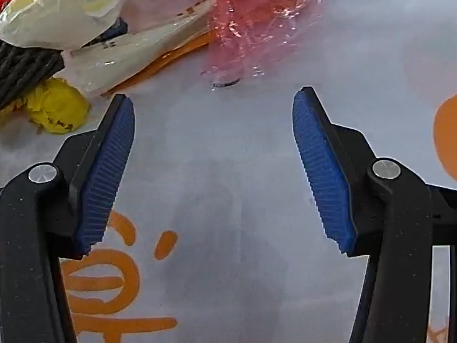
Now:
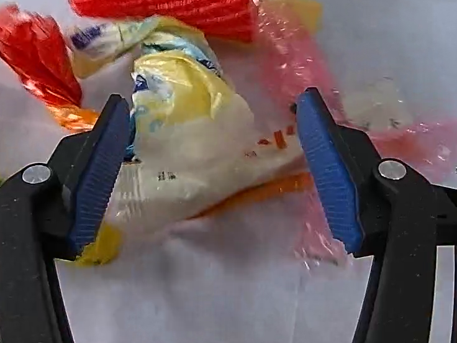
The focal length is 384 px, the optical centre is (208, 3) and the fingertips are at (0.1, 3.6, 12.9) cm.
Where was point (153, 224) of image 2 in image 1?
[105, 89]
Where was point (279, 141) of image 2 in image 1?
[189, 12]
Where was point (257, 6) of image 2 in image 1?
out of view
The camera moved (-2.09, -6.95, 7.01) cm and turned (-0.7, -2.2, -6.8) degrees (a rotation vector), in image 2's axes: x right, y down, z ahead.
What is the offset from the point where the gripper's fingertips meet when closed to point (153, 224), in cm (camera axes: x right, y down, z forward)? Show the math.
Same point in image 1: (105, 89)
Lens distortion: too large to triangulate
Estimated depth ≈ 14.4 cm
Right of the camera ≈ -2.4 cm
Down from the camera ≈ 9.5 cm
Offset = (right, down, depth) − fingertips = (-2.4, 9.5, 14.4) − (0.1, 3.6, 12.9) = (-2.5, 5.9, 1.5) cm
Between the fingers? no
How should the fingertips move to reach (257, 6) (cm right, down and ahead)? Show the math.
Same point in image 1: out of view, so can't triangulate
Estimated depth ≈ 19.8 cm
Right of the camera = (x − centre x) × depth / focal length = (257 − 208) × 19.8 / 384 = 2.5 cm
Down from the camera = (y − centre y) × depth / focal length = (6 − 3) × 19.8 / 384 = 0.2 cm
Offset = (right, down, depth) − fingertips = (2.5, 0.2, 19.8) − (0.1, 3.6, 12.9) = (2.4, -3.4, 6.9) cm
Between the fingers? no
